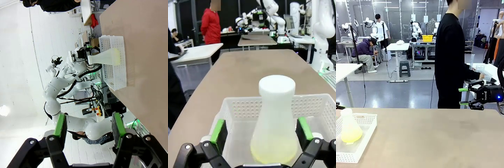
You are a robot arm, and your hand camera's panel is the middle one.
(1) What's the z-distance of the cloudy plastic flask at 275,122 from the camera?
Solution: 0.163 m
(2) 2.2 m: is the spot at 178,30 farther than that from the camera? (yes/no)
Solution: yes
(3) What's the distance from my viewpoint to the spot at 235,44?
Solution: 4.963 m
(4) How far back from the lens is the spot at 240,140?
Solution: 0.285 m
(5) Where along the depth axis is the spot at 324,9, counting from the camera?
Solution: 0.676 m
